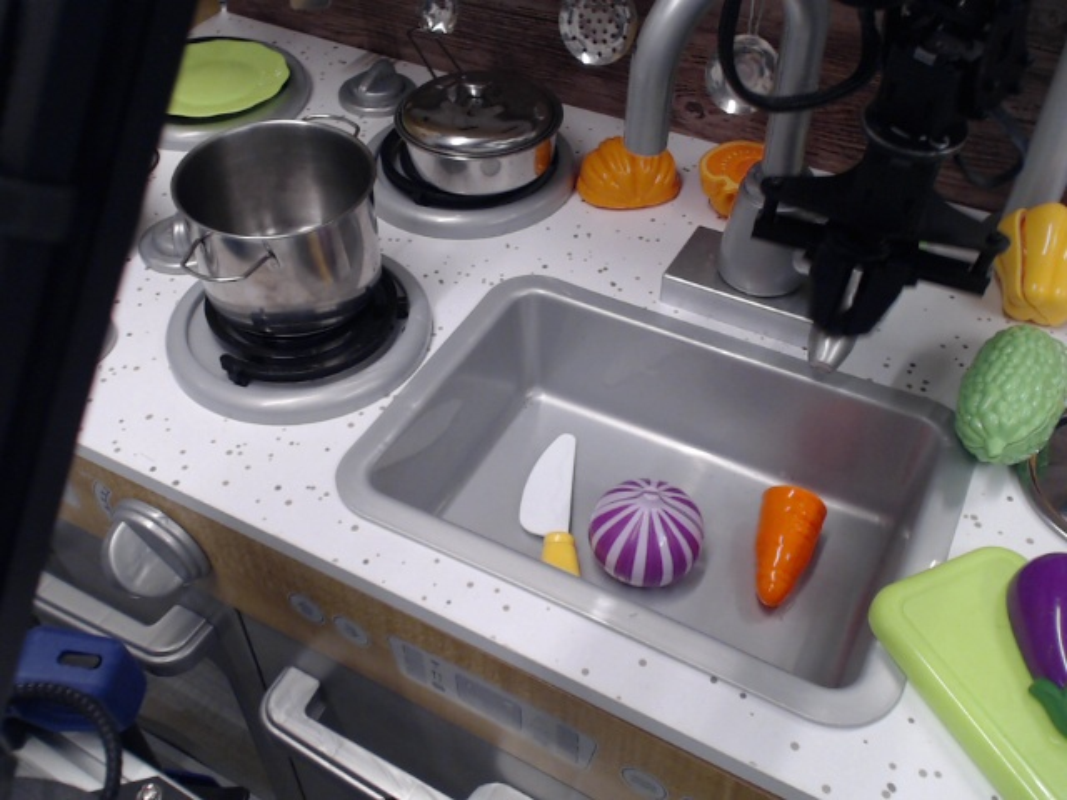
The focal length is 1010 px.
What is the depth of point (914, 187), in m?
0.402
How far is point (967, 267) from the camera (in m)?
0.430
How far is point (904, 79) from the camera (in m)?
0.373
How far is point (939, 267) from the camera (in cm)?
43.4
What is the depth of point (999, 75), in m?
0.362
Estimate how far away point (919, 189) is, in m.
0.402
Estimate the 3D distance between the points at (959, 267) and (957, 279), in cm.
0.7
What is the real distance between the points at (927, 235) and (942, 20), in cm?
8.5
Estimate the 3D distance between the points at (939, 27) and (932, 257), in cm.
10.1
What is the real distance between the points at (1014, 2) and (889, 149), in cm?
6.8
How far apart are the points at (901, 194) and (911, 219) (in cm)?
1.3
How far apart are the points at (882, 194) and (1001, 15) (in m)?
0.088
